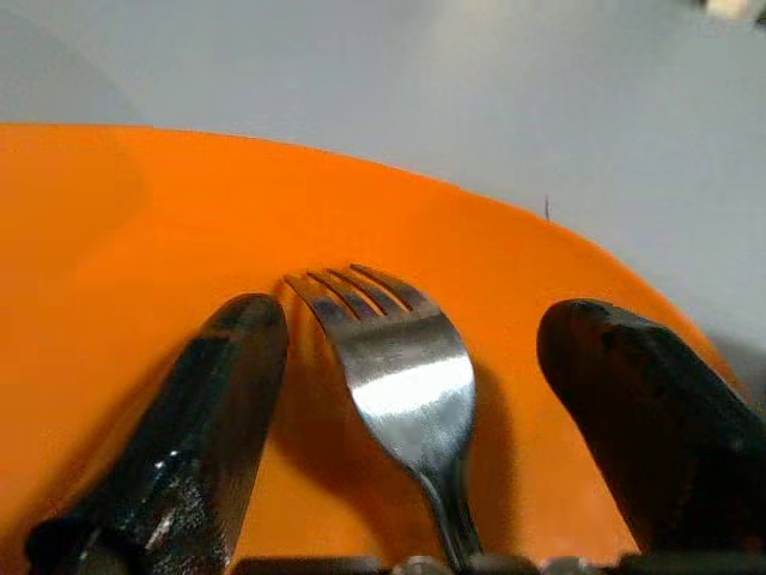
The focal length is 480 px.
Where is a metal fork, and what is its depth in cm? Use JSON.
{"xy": [402, 353], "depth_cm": 9.7}
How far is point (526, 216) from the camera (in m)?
0.14
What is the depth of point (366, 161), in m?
0.14
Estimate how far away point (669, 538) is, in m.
0.07
